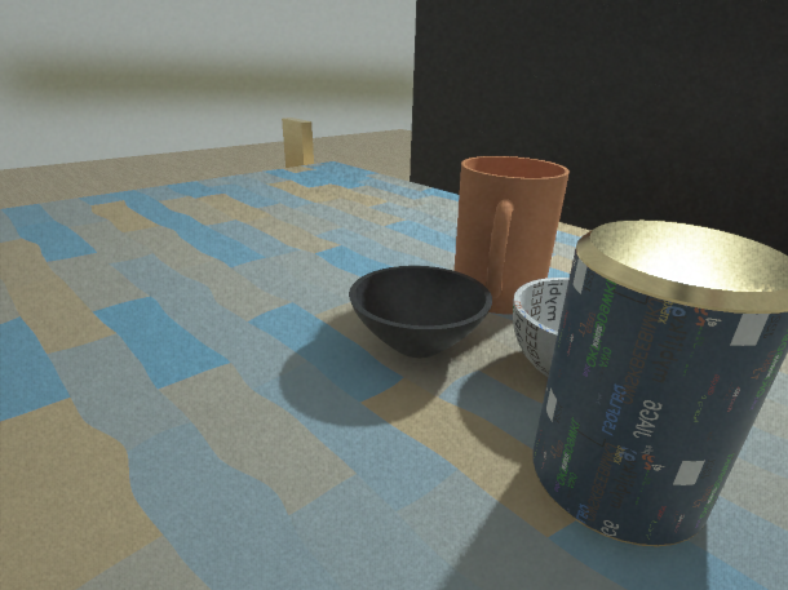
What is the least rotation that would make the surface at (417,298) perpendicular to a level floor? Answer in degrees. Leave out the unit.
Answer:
39
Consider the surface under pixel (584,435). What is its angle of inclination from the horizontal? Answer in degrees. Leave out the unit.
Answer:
90
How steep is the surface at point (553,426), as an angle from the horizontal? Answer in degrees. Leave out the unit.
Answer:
90
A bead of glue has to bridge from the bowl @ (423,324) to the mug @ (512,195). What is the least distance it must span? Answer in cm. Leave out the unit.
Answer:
0.4
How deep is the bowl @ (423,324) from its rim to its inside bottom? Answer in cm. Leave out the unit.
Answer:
3.4
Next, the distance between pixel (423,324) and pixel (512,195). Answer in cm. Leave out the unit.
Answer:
10.2
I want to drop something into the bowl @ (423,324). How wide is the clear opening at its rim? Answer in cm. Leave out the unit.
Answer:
7.9
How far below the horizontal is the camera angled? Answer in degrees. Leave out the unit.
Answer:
26
